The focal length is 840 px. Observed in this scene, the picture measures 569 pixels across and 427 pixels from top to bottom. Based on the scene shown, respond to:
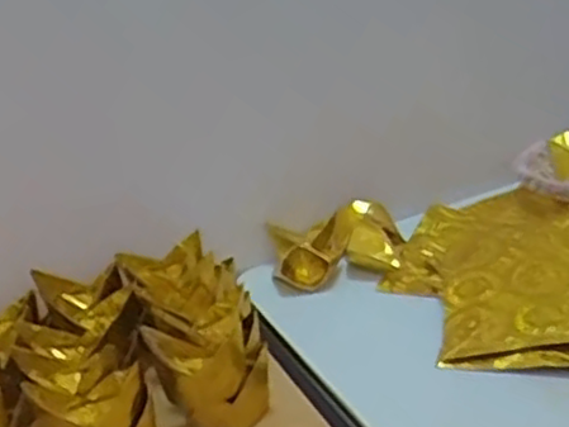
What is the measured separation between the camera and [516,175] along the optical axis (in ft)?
2.263

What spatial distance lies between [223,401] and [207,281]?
0.096m

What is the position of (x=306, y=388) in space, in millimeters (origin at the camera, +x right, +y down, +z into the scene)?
(14, 110, 525)

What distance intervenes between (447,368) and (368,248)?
0.137m

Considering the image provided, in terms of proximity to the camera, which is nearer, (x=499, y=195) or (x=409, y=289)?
(x=409, y=289)

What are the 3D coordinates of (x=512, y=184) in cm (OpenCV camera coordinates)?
(19.3, -2.5, 69.8)

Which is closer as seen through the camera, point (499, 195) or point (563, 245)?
point (563, 245)

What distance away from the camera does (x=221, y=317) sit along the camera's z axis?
52.6 centimetres

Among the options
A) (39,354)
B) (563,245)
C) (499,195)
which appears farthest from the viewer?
(499,195)

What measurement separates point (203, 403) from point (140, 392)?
1.50 inches

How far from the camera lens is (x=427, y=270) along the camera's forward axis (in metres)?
0.604

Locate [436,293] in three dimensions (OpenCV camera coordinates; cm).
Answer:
(10.6, 5.5, 57.5)

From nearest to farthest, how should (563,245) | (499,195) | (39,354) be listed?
1. (39,354)
2. (563,245)
3. (499,195)

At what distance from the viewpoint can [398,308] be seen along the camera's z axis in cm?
56.8

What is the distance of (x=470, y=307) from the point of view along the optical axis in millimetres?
537

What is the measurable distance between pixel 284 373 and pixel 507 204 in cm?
26.5

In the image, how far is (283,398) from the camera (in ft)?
1.683

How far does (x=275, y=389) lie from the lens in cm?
51.8

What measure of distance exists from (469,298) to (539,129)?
23.1cm

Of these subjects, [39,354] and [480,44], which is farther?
[480,44]

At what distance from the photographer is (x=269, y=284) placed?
62.9cm

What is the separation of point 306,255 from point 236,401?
161 millimetres

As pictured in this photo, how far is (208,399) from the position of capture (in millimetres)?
480
